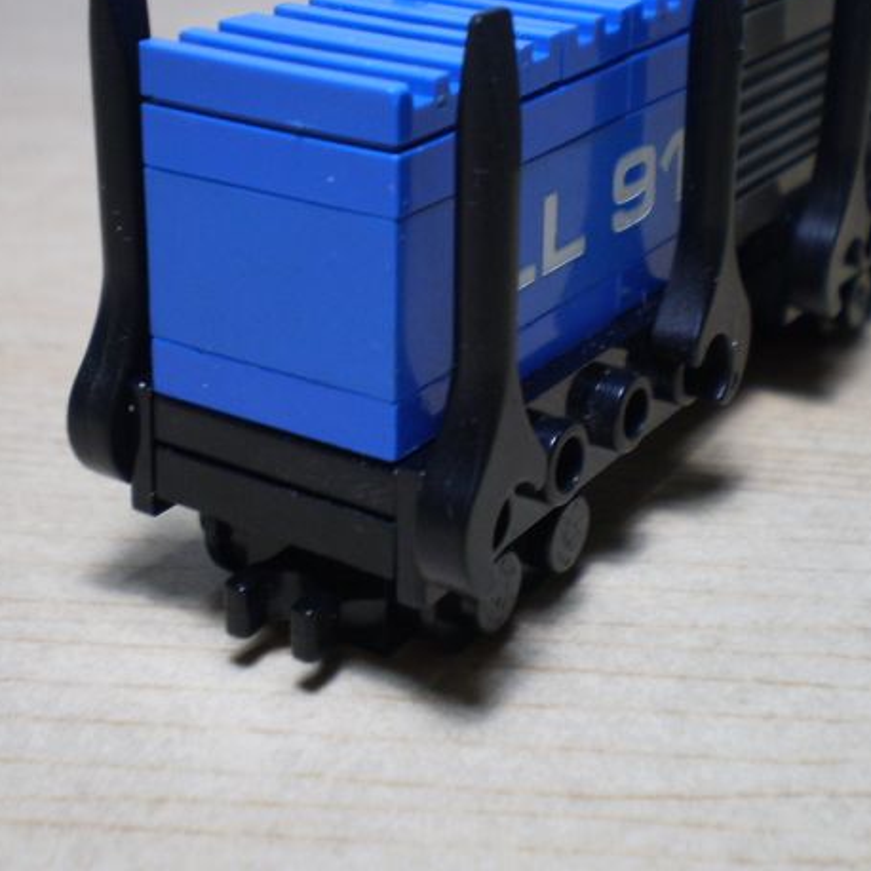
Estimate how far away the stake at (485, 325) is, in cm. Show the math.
Edges: (511, 16), (451, 592)
Real span ~ 2.9 cm
Span in pixels = sqrt((511 - 451)**2 + (592 - 16)**2) = 579 px
Focal length ~ 1850 px
Distance from the camera = focal length * real span / span in pixels = 1850 * 2.9 / 579 = 9.3 cm
